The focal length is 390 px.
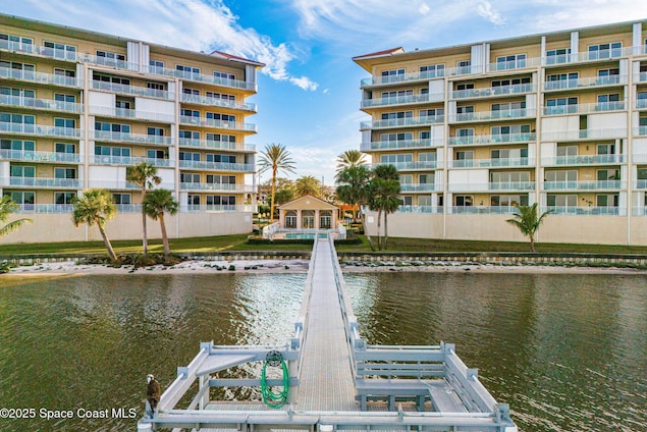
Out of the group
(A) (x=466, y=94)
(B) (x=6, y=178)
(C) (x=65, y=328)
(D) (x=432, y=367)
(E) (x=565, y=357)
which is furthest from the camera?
(A) (x=466, y=94)

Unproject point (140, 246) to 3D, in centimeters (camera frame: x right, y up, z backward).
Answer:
(-1877, -307, -4003)

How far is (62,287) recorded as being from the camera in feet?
82.3

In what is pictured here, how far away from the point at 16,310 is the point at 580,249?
146 ft

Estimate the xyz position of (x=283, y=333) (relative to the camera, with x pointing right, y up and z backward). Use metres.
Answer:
(-1.70, -5.04, -16.74)

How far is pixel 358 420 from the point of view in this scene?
6860 mm

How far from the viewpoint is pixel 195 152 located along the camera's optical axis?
48636 millimetres

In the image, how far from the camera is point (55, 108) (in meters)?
40.6

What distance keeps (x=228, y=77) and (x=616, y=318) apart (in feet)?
156

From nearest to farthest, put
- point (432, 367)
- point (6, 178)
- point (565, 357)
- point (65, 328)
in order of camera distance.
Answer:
point (432, 367) < point (565, 357) < point (65, 328) < point (6, 178)

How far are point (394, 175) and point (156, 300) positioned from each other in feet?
87.4

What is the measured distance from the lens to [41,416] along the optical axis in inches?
400

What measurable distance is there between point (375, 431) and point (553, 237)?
42.1 metres

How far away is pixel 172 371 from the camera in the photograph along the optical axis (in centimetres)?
1268

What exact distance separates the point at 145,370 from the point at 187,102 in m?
39.7

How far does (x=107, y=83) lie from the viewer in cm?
4267

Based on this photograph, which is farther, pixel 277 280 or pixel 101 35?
pixel 101 35

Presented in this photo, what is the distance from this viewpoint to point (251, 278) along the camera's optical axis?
28.5 meters

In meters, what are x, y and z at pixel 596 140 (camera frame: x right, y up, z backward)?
(28.86, 8.03, -41.26)

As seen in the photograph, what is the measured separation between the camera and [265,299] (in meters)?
22.6

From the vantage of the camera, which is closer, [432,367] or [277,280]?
[432,367]

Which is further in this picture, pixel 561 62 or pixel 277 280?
pixel 561 62

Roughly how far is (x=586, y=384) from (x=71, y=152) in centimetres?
4846
